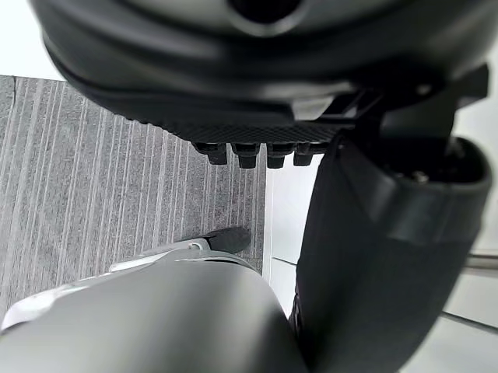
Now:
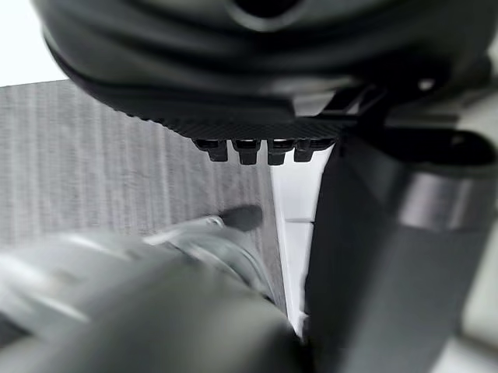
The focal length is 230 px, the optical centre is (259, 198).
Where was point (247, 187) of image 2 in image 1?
[239, 216]
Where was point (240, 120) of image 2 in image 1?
on the gripper
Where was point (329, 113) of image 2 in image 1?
on the gripper
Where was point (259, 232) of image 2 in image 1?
[244, 261]
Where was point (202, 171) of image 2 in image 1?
[199, 194]
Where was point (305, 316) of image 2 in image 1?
on the gripper
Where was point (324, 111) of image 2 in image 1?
on the gripper
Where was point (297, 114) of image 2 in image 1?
on the gripper
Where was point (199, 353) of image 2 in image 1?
out of view
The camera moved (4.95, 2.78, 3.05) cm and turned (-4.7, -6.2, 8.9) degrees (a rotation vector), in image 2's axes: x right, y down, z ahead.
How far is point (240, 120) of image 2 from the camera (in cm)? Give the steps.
Same point in image 1: it moves with the camera, so can't triangulate
Depth ≈ 6.3 cm
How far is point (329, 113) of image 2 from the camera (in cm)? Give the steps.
Same point in image 1: it moves with the camera, so can't triangulate
Depth ≈ 5.3 cm
